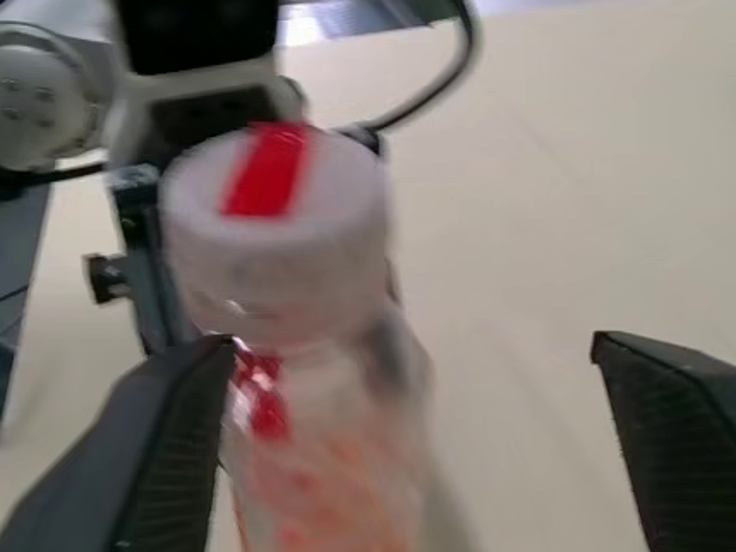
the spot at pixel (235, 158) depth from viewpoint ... 0.122 meters
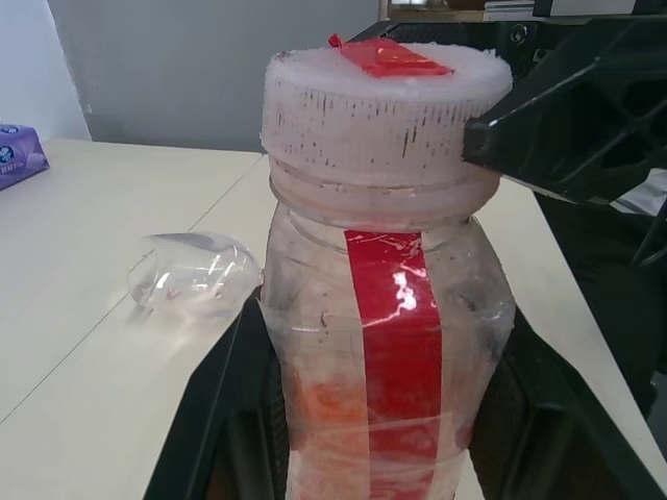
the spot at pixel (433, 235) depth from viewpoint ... 0.061 meters
